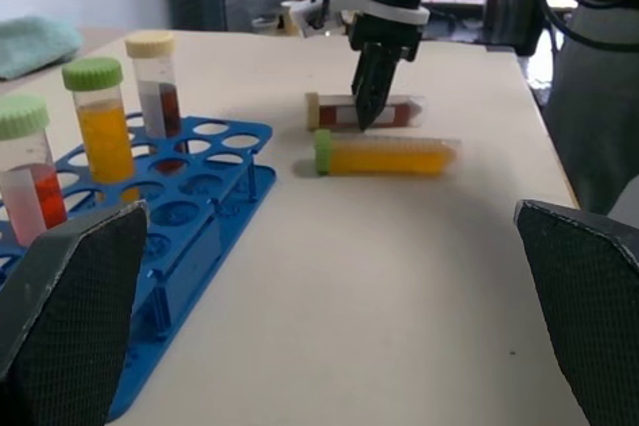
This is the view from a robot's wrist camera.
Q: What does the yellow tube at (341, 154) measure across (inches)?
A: 1.2 in
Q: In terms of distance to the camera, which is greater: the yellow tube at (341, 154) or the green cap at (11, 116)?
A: the yellow tube
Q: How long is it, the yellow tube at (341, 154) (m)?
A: 0.114 m
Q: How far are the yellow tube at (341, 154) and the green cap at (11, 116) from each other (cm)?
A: 25.1 cm
